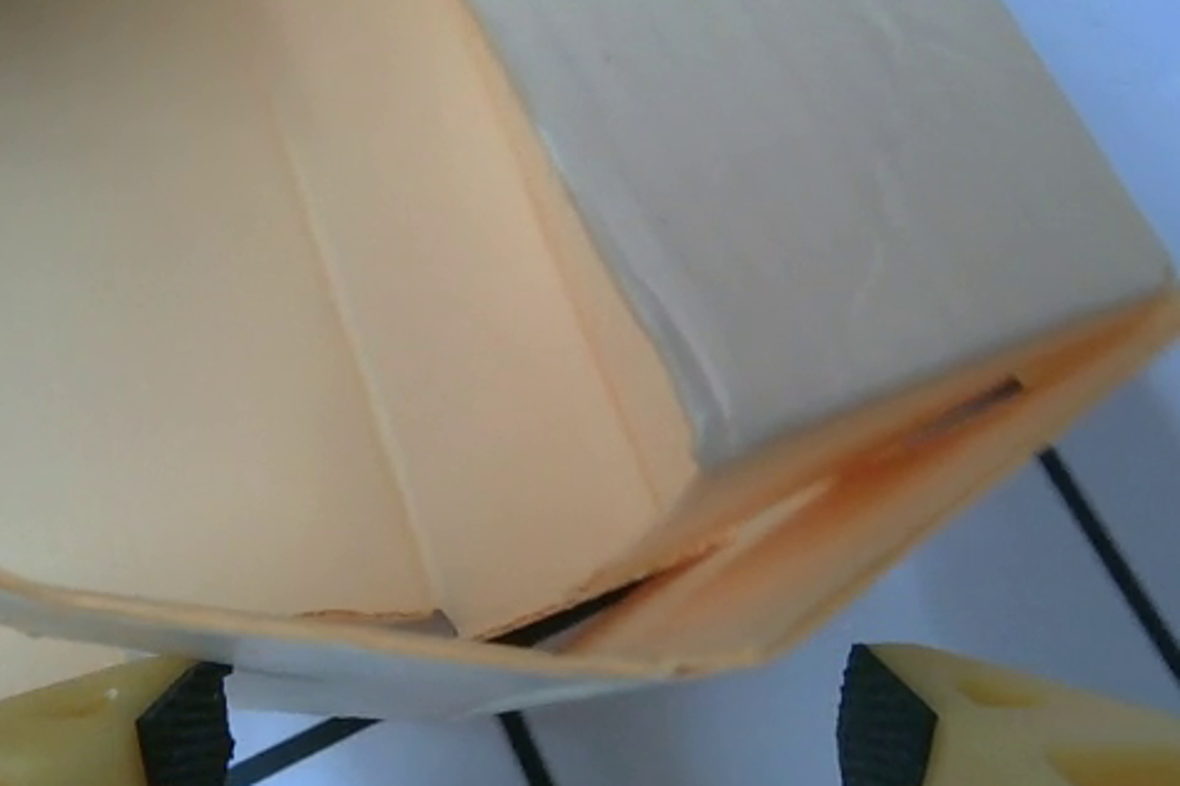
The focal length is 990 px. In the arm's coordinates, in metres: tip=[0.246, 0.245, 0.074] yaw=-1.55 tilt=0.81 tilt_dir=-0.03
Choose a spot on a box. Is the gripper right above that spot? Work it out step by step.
Box: at (133, 237)
Spot straight below the gripper: (511, 699)
Error right in the image ≈ -0.066 m
Error up in the image ≈ 0.078 m
Image right, in the arm's axes = (cos(yaw), sin(yaw)) = (cos(-1.55), sin(-1.55)) = (0.021, -1.000)
Image up, in the arm's axes = (-sin(yaw), cos(yaw)) = (1.000, 0.021)
Move = error right · image right + error up · image up = -0.066 · (0.021, -1.000) + 0.078 · (1.000, 0.021) = (0.077, 0.068) m
Goal = tip + move = (0.246, 0.245) + (0.077, 0.068) = (0.323, 0.313) m
Length of the move = √(0.077² + 0.068²) = 0.103 m
Lined up (within 0.02 m)? 0.103 ≥ 0.02, so no
